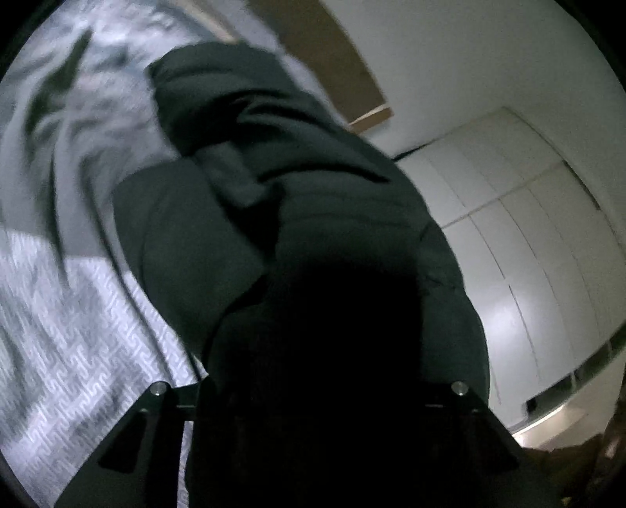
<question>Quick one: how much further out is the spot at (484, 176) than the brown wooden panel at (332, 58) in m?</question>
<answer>approx. 0.32 metres</answer>
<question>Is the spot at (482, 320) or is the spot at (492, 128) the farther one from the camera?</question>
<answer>the spot at (492, 128)</answer>
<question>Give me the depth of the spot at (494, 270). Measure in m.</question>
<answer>approx. 1.19 metres</answer>
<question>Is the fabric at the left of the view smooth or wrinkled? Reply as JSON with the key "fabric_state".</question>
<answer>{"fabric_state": "wrinkled"}</answer>
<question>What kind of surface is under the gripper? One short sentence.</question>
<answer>It's a bed or similar soft surface covered with patterned fabric.</answer>
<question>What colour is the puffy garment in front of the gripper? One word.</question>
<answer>Black</answer>
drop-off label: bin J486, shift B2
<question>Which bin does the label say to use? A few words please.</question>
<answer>Bin J486</answer>
